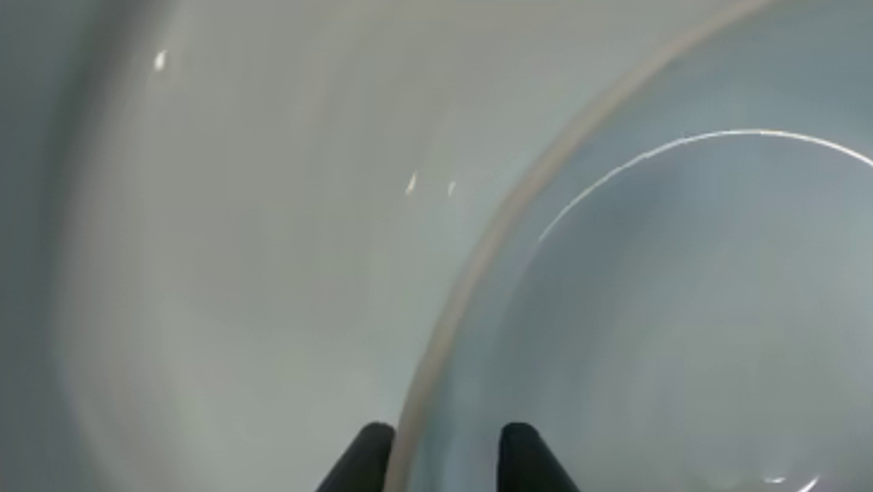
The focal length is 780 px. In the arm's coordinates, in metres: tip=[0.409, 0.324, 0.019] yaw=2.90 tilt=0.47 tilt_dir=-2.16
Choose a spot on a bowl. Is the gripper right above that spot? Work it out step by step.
Bowl: pixel (833, 306)
Where the gripper would land: (423, 412)
Offset right in the picture ≈ 0.066 m
Offset up in the picture ≈ 0.014 m
Picture right, in the arm's axes = (cos(yaw), sin(yaw)) = (cos(2.90), sin(2.90)) = (-0.971, 0.239)
Picture up, in the arm's axes = (-sin(yaw), cos(yaw)) = (-0.239, -0.971)
Move = offset right × picture right + offset up × picture up = 0.066 × (-0.971, 0.239) + 0.014 × (-0.239, -0.971) = (-0.067, 0.002) m
Target = tip + move = (0.409, 0.324) + (-0.067, 0.002) = (0.342, 0.326) m
Distance to move = √((-0.067)² + 0.002²) = 0.067 m
Lined up (within 0.02 m)? 0.067 ≥ 0.02, so no
